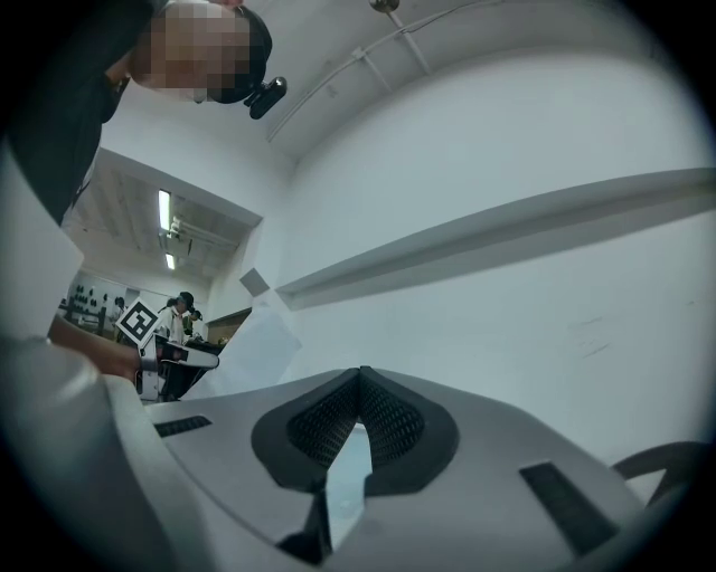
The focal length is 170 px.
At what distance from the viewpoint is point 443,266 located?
0.672 metres

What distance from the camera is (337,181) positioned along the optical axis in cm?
105.6

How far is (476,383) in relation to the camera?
1.589 ft

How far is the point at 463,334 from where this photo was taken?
1.840ft

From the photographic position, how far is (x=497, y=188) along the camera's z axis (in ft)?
1.431

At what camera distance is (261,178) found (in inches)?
54.26

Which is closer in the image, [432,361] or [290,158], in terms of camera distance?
[432,361]

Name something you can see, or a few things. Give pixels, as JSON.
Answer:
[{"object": "white panel", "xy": [255, 344]}]

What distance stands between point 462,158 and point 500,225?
31.5 cm

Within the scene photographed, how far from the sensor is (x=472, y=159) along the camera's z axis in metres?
0.507

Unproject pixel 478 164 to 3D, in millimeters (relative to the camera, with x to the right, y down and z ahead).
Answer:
(457, -462, 490)

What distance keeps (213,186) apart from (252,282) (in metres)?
0.875

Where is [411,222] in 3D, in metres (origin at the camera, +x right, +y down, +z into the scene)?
(0.203, -0.243, 0.625)

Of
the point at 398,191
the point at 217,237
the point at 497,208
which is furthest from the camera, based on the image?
the point at 217,237

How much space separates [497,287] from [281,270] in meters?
1.304

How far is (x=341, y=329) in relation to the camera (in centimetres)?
93.4

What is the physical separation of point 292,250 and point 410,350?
1011mm

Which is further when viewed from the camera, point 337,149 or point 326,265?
point 337,149
